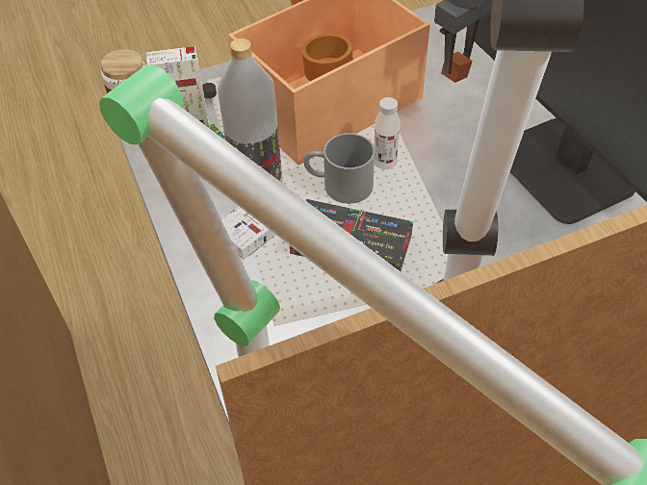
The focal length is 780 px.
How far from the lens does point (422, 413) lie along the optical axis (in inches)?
40.00

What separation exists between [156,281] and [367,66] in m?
1.037

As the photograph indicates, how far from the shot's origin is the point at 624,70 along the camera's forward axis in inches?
45.77

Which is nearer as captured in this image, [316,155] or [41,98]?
[316,155]

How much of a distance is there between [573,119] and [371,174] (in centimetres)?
35.0

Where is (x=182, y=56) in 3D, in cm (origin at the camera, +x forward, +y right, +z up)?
(134.6, -24.2, 31.9)

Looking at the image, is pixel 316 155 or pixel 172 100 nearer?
pixel 172 100

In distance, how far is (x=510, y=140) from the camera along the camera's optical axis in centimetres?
82.4

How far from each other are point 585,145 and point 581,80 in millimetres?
123

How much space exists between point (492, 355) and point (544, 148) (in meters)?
0.807

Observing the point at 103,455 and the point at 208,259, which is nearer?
the point at 208,259

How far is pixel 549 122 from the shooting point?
4.818 feet

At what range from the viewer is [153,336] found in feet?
6.704

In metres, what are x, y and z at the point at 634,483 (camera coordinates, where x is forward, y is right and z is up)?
(0.672, 0.266, -0.206)

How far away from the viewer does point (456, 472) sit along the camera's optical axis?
4.107 ft

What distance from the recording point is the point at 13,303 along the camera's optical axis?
52.38 inches

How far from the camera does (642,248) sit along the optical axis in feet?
3.025

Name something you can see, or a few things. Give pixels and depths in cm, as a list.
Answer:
- bottle (250, 109): 118.6 cm
- mug (346, 179): 131.6 cm
- cube (458, 67): 131.3 cm
